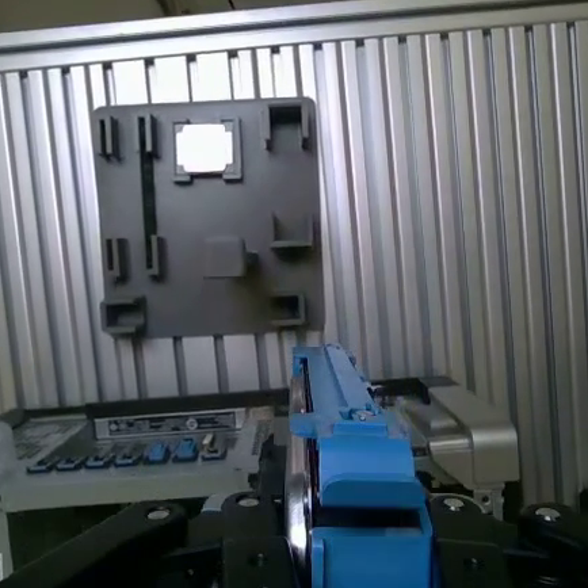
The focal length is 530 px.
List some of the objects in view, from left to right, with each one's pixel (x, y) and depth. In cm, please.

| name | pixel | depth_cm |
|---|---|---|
| blue plastic object | [159, 453] | 37.1 |
| blue plastic object | [186, 451] | 36.9 |
| grey electronic device | [210, 212] | 49.5 |
| grey electronic device | [458, 438] | 35.2 |

